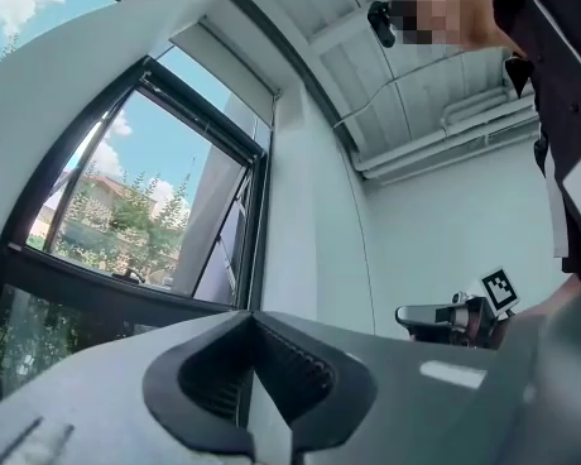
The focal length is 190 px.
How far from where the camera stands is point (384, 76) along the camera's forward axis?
4.344 feet

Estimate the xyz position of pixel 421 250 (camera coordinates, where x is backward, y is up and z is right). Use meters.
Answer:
(-1.793, -0.186, 1.287)

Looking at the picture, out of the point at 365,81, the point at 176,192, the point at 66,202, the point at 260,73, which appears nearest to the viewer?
the point at 66,202

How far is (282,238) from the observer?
2.441 ft

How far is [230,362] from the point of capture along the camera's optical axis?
8.2 cm

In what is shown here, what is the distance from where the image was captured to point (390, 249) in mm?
1954

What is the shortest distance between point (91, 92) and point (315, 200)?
0.778 metres

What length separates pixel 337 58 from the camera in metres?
1.213

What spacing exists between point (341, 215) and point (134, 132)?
1022 millimetres

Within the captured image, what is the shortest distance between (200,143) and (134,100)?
1.151 ft

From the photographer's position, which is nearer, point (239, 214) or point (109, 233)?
point (109, 233)

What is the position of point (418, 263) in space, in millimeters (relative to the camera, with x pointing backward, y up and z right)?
(-1771, -302, 1247)

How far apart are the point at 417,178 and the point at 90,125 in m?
2.568

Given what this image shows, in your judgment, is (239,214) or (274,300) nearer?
(274,300)

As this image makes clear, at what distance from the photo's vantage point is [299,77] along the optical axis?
1.183 m

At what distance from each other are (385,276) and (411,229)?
53.2 centimetres

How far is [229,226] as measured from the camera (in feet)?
2.844

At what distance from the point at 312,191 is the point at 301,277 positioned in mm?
327

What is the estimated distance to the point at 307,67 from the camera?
1220 millimetres

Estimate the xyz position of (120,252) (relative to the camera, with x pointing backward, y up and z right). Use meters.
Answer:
(-0.476, -0.075, -0.555)

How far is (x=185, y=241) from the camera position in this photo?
69.5 centimetres

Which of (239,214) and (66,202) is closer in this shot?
(66,202)

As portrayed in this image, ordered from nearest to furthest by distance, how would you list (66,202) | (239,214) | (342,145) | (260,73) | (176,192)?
(66,202) → (176,192) → (239,214) → (260,73) → (342,145)
